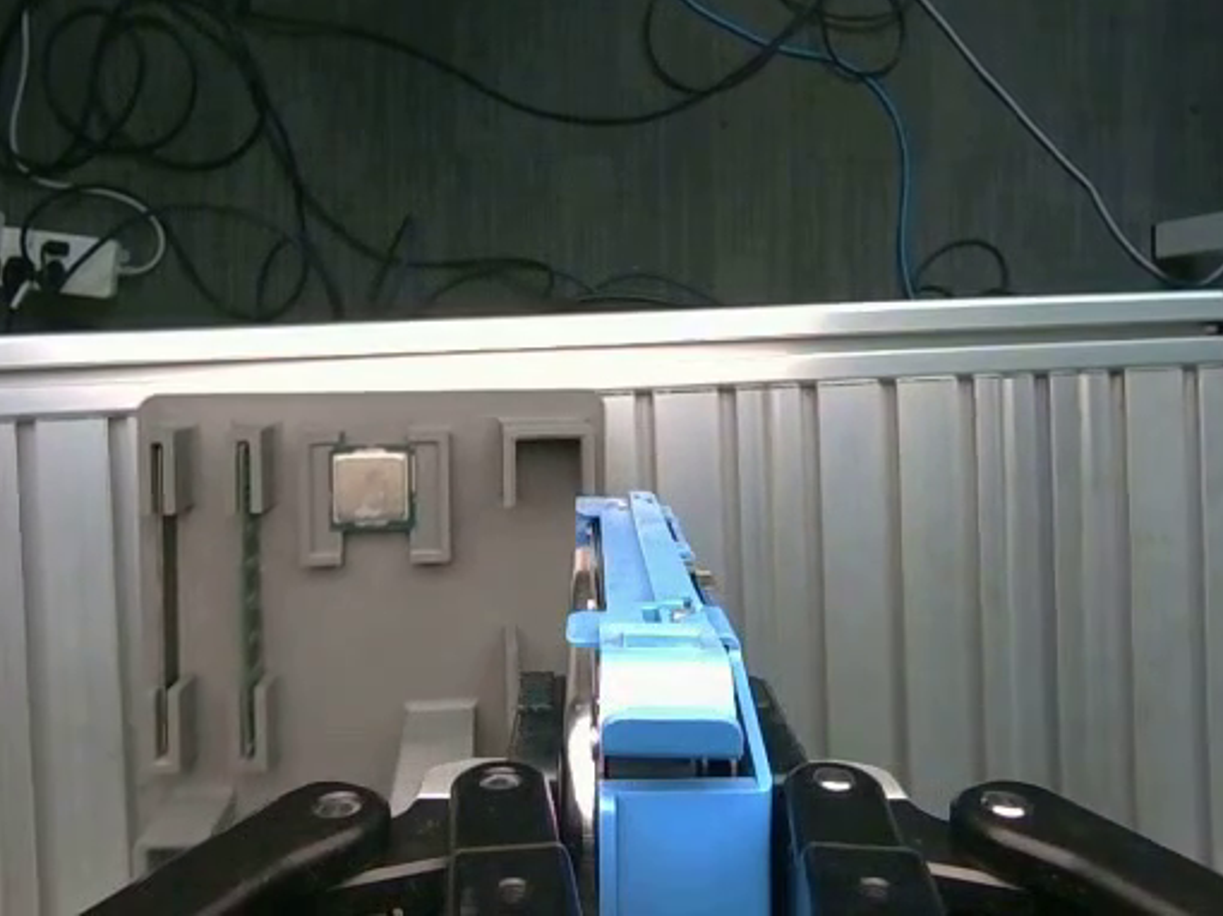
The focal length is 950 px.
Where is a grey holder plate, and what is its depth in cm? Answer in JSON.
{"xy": [212, 485], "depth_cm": 41.6}
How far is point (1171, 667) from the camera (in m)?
0.472
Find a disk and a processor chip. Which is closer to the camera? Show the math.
Disk: at (651, 658), depth ≈ 12.6 cm
Processor chip: at (368, 485), depth ≈ 41.5 cm
Comparison: 12.6 < 41.5
Answer: disk
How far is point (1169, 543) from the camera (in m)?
0.471
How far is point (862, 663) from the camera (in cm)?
45.6
